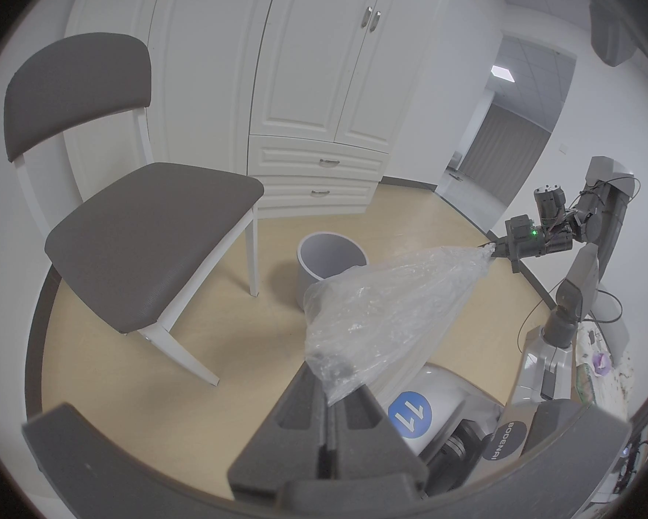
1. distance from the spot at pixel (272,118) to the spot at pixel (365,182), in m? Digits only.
0.662
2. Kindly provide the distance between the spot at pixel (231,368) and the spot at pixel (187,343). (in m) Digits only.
0.167
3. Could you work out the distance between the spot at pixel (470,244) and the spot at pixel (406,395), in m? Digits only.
1.731
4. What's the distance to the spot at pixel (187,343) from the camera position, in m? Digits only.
0.495
